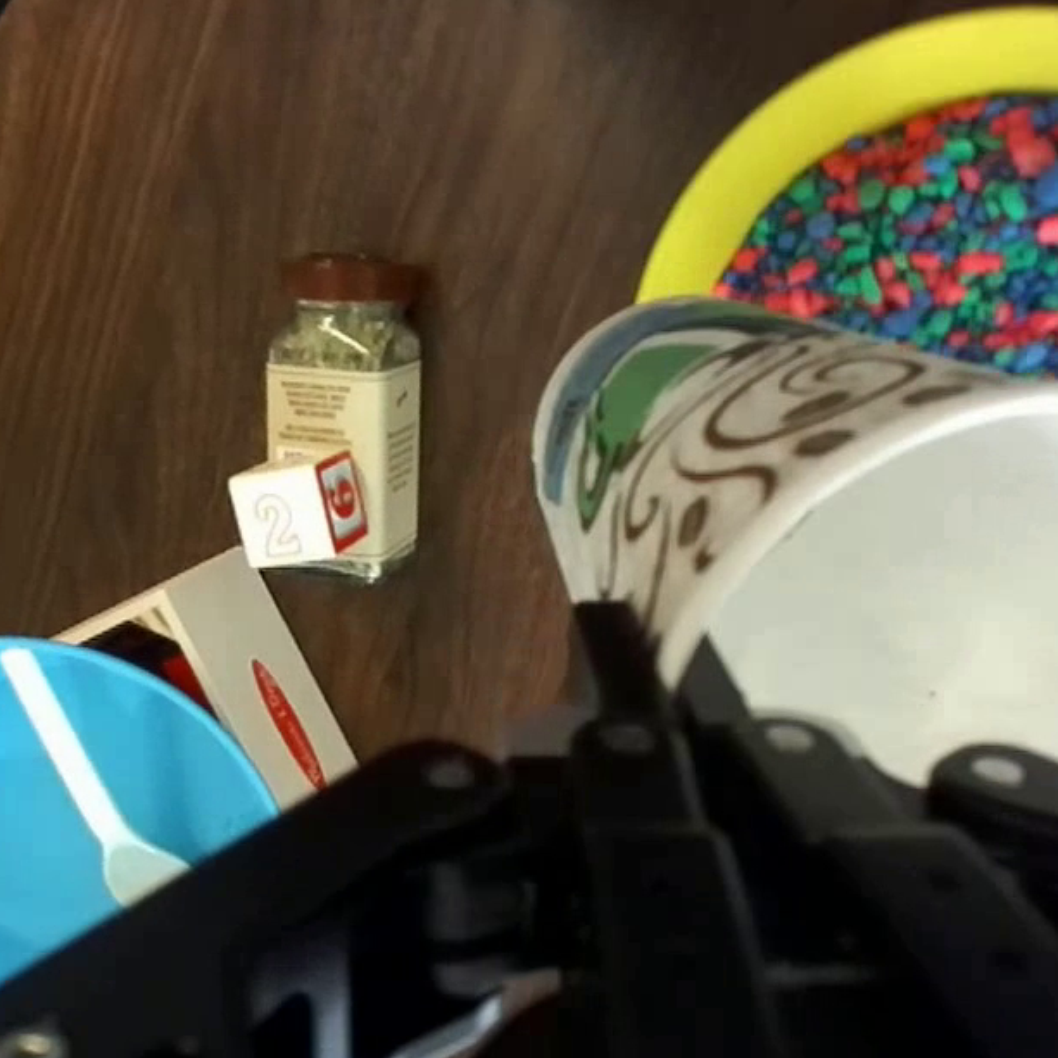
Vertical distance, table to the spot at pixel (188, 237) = 0 centimeters
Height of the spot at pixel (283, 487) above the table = 7 centimeters
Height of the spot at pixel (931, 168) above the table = 4 centimeters
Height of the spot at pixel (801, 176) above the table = 3 centimeters
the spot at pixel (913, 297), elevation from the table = 4 centimeters
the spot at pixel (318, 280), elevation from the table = 4 centimeters
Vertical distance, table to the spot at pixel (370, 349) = 4 centimeters
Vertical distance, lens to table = 42 centimeters
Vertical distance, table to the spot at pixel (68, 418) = 0 centimeters
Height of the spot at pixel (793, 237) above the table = 4 centimeters
